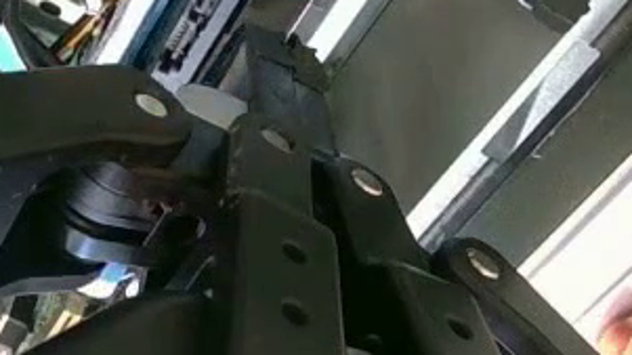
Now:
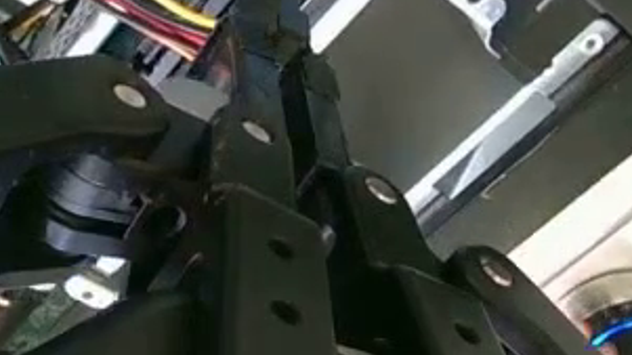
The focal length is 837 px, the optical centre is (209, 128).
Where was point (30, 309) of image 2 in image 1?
hidden
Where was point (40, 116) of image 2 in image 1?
moved
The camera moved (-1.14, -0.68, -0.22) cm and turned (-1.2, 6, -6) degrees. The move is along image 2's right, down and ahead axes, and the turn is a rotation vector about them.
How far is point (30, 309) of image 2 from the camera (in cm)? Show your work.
In image 1: hidden, so can't triangulate
Depth ≈ 41.5 cm
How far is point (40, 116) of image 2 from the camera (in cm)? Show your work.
In image 1: it moved, so can't triangulate
Depth ≈ 9.7 cm
